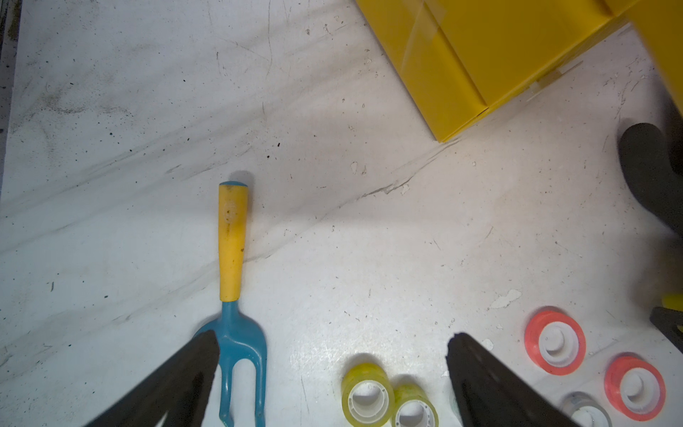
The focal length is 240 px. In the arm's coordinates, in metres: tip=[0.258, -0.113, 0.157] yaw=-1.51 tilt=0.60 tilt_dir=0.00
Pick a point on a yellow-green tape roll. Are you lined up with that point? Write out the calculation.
Yellow-green tape roll: at (416, 412)
Going straight down, the gripper lands at: (330, 284)
Gap right in the image ≈ 0.082 m
Gap up in the image ≈ -0.112 m
Image right, in the arm's axes = (cos(yaw), sin(yaw)) = (cos(-1.51), sin(-1.51)) = (0.061, -0.998)
Image up, in the arm's axes = (-sin(yaw), cos(yaw)) = (0.998, 0.061)
Move = gap right × image right + gap up × image up = 0.082 × (0.061, -0.998) + (-0.112) × (0.998, 0.061) = (-0.107, -0.089) m
Goal = tip + move = (0.258, -0.113) + (-0.107, -0.089) = (0.151, -0.202) m
Length of the move = √((-0.107)² + (-0.089)²) = 0.139 m
Lined up (within 0.02 m)? 0.139 ≥ 0.02, so no
